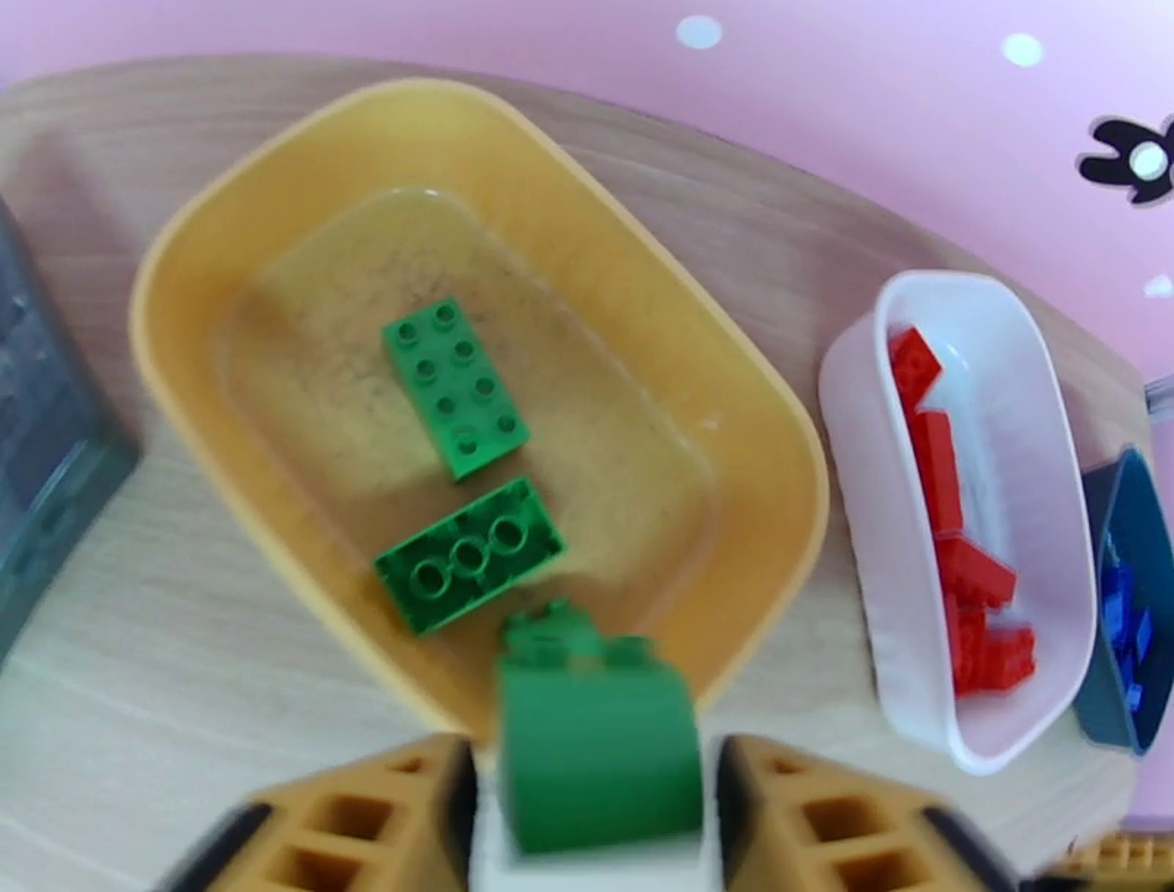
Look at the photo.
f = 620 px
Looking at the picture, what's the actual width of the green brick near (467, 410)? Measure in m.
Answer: To fit around the green brick near (467, 410), the fingers should spread 0.032 metres.
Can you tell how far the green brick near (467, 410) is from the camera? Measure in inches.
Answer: The green brick near (467, 410) has a depth from the camera of 8.7 inches.
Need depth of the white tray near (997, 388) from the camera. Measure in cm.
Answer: The estimated depth of the white tray near (997, 388) from the camera is 31.7 centimetres.
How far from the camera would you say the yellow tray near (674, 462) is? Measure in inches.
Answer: The yellow tray near (674, 462) lies at roughly 10.3 inches from the camera.
